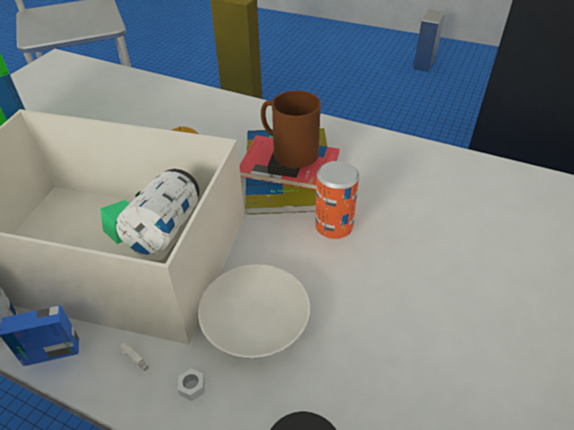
Prompt: Next, the distance between the spot at pixel <161, 164> and the mug at <294, 130>. In centimeters, please. No need to be exact.
Response: 23

Prompt: How far is the spot at pixel <1, 218> from the jar at <158, 211> (centimeters)? No need to be exact.
Response: 35

Prompt: Quick one: depth of the box at <39, 335> (centimeters)? No need to be exact.
Response: 65

Prompt: In terms of depth, which comes first from the camera: the spot at pixel <364, 93> or the jar at <158, 211>?
Response: jar at <158, 211>

Prompt: 200 cm — is the spot at pixel <360, 164> closer than that to the camera?
Response: Yes

Prompt: If you stretched a string from the box at <39, 335> straight to the nut at <195, 391>, how long would it be (centimeters)? No need to be exact.
Response: 21

Prompt: how far away is the mug at <294, 130> from the camera in this shot
In centimeters, please. No need to be exact.
Response: 84

Prompt: Need the farther of the nut at <195, 391> and the spot at pixel <244, 184> from the camera.
Response: spot at pixel <244, 184>

